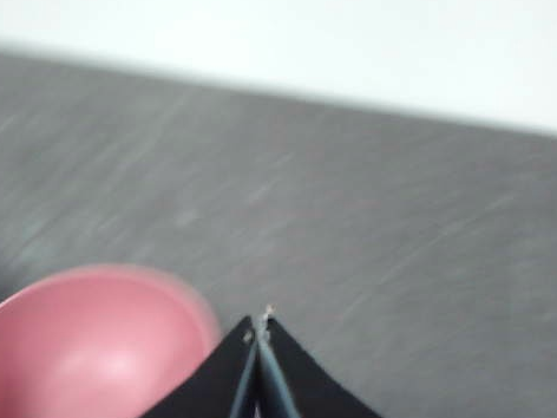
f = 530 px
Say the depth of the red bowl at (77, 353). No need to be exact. Somewhere near 14 in.
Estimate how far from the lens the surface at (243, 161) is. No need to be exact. It's about 25 in away.
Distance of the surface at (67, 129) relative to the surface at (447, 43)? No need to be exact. Around 20 in.
